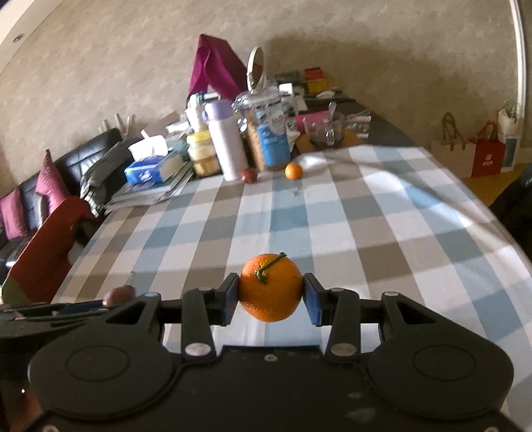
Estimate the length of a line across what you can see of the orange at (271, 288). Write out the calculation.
Physical size ≈ 3.8 cm
Edge pixels: (271, 253), (271, 322)
Size in pixels = 322 − 253 = 69 px
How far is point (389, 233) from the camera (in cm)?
33.8
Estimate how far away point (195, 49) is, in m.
1.280
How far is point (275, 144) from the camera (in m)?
0.528
